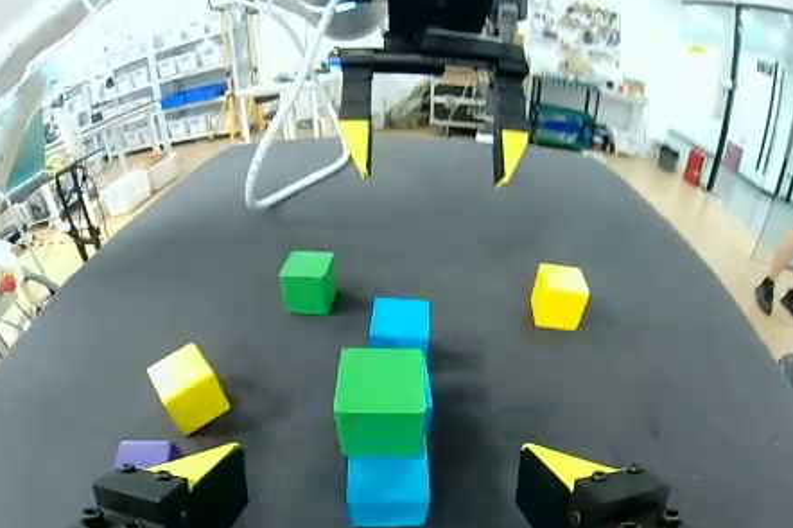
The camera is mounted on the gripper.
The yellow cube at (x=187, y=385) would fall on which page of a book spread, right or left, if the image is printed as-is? left
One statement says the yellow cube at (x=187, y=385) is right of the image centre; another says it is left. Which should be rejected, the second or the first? the first
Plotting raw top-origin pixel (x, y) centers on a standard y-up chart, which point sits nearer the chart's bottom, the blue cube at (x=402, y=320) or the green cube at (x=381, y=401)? the blue cube
